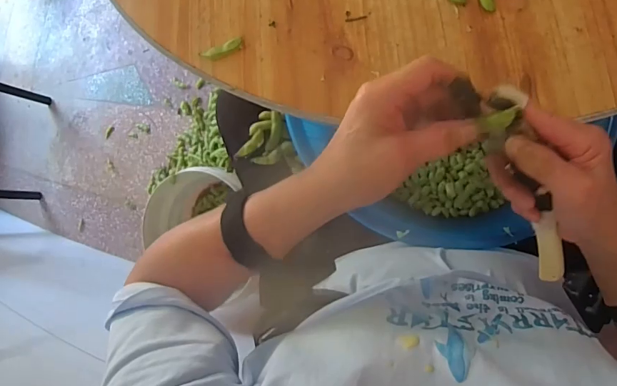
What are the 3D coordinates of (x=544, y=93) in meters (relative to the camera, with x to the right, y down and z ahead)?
(0.197, -0.079, 0.324)

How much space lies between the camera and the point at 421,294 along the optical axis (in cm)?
34.4

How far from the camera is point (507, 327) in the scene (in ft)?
0.93

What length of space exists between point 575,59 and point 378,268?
275 mm

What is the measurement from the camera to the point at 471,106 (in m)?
0.28

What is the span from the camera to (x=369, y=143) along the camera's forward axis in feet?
0.90

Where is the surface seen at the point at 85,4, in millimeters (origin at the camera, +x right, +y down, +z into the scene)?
(-871, -628, 1380)

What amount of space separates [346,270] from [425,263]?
0.295 feet

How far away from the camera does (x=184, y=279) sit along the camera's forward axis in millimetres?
342

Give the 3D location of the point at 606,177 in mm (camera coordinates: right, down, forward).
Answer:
(194, -2, 243)

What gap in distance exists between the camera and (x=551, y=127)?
0.833ft

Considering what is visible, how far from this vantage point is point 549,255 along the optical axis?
32.2 centimetres

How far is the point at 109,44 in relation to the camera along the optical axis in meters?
1.35

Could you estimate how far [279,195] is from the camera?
316 millimetres
